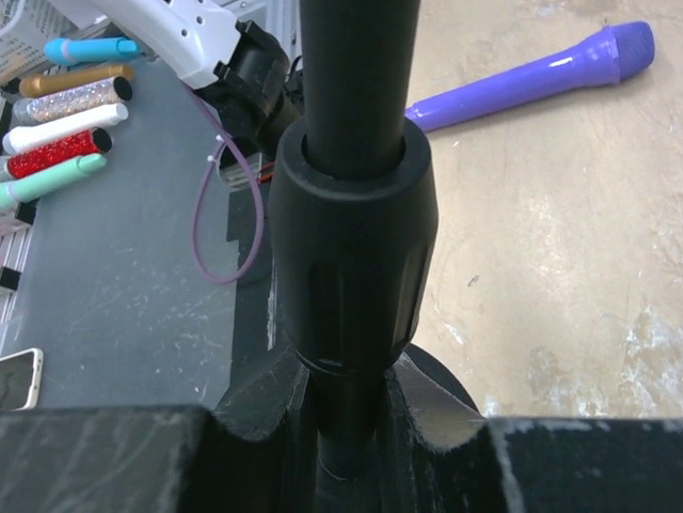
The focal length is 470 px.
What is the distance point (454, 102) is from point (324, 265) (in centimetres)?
42.8

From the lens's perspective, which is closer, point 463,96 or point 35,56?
point 463,96

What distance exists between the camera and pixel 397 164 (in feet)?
0.207

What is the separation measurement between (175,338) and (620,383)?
439 millimetres

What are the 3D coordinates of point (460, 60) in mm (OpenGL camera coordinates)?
(130, 213, -503)

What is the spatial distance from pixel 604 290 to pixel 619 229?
54 millimetres

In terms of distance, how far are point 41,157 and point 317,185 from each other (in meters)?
0.816

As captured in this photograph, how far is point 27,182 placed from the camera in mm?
719

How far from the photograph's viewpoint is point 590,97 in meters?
0.423

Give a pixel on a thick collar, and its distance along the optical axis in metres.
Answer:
(353, 246), 0.065 metres

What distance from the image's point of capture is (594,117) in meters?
0.416

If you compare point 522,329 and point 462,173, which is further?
point 462,173

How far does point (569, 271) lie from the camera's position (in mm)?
379

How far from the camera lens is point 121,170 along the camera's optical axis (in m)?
0.682

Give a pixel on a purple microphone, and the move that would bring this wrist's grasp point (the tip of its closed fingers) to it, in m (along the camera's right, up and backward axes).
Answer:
(535, 75), offset (0.175, 0.194, -0.271)

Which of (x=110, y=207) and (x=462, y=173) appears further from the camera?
(x=110, y=207)

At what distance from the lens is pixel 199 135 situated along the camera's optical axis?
63.6 centimetres

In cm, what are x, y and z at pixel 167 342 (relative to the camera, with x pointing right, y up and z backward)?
(-19.8, -9.8, -53.0)

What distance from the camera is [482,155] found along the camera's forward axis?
0.451m
